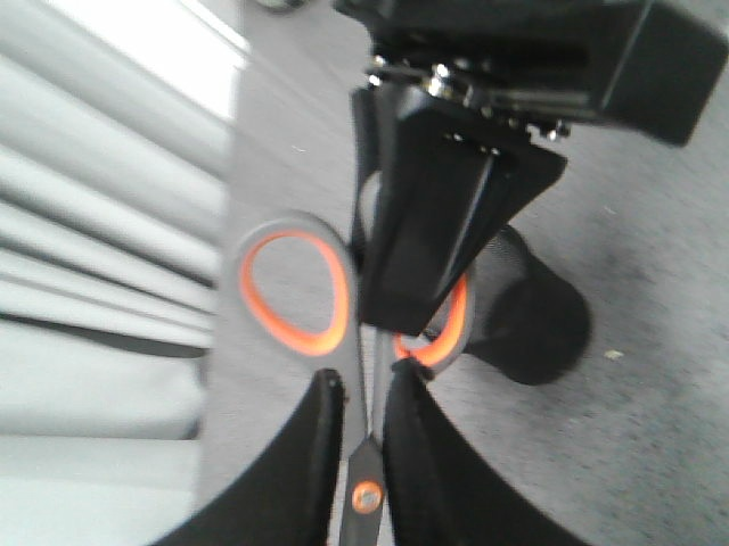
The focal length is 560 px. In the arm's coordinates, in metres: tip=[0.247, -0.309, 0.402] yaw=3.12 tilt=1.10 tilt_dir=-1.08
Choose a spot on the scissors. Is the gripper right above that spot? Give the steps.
Scissors: at (333, 347)
Going straight down, the gripper lands at: (720, 520)
Gap right in the picture ~ -0.016 m
Gap up in the picture ~ 0.020 m
Picture right, in the arm's axes = (cos(yaw), sin(yaw)) = (cos(3.12), sin(3.12)) = (-1.000, 0.022)
Picture up, in the arm's axes = (-sin(yaw), cos(yaw)) = (-0.022, -1.000)
Move = gap right * picture right + gap up * picture up = -0.016 * (-1.000, 0.022) + 0.020 * (-0.022, -1.000) = (0.016, -0.020) m
Goal = tip + move = (0.247, -0.309) + (0.016, -0.020) = (0.263, -0.329) m
Length of the move = sqrt(0.016**2 + (-0.020)**2) = 0.026 m
Lined up (within 0.02 m)? 0.026 >= 0.02, so no
